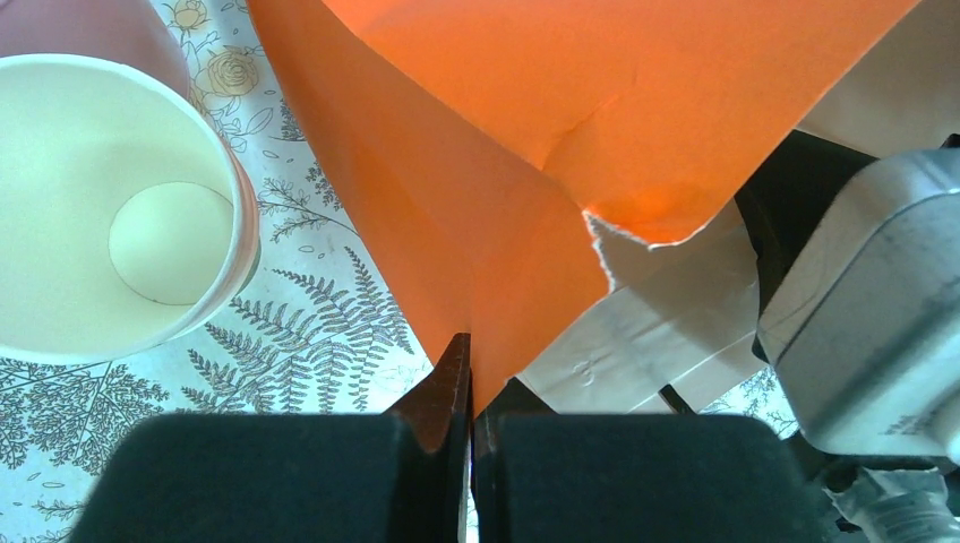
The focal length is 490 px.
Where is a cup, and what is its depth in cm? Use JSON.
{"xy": [128, 206], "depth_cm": 23.0}
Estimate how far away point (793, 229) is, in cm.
15.3
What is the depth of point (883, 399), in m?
0.06
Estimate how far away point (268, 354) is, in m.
0.28
